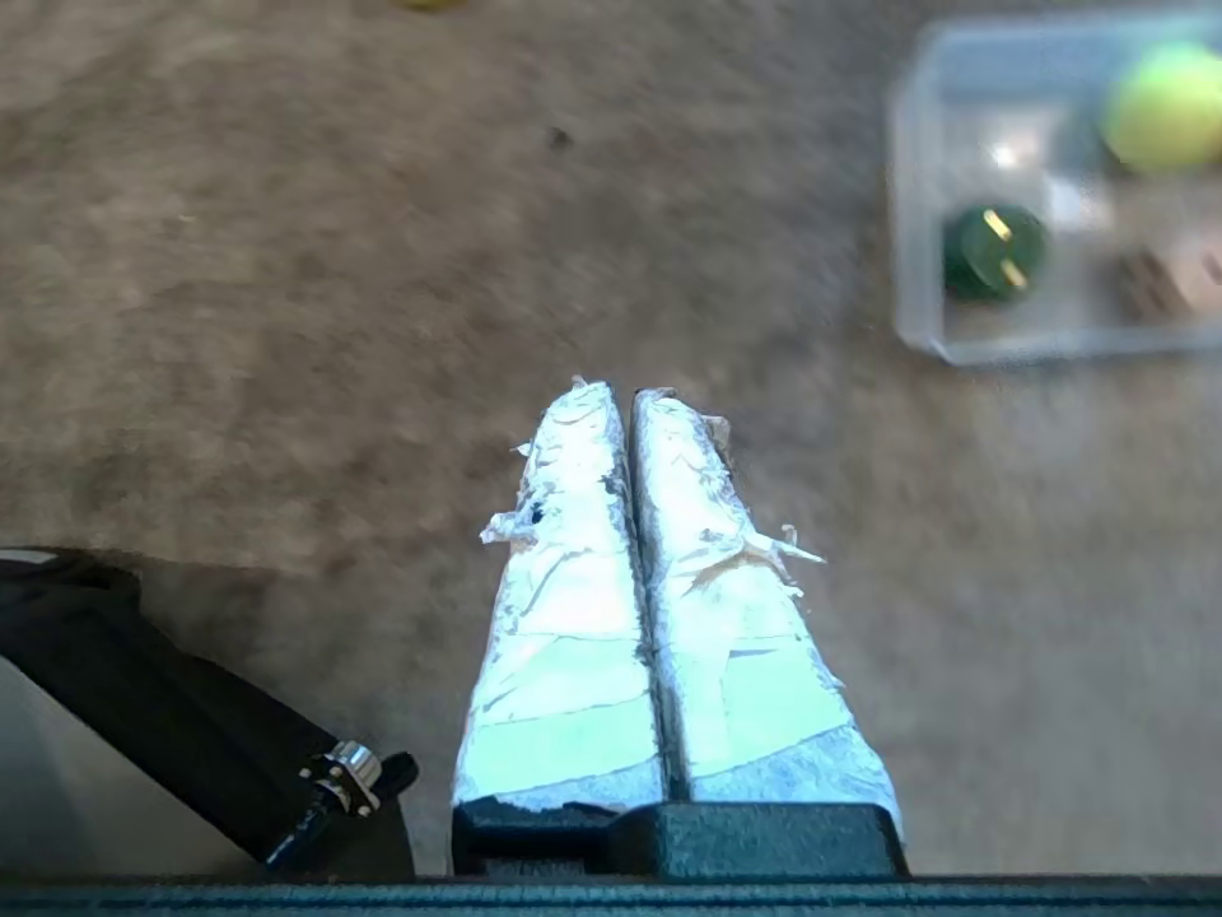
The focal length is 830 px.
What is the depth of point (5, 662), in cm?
30.5
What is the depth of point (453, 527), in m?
0.552
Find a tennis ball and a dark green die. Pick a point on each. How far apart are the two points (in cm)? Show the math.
Tennis ball: at (1172, 107), depth ~ 46.7 cm
Dark green die: at (992, 251), depth ~ 47.6 cm
Offset across the image ~ 12.8 cm
Depth offset = 47.6 - 46.7 = 0.9 cm
Straight-line distance = sqrt(offset across the image**2 + depth offset**2) = sqrt(12.8**2 + 0.9**2) = 12.8 cm
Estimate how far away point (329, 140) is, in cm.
52.5
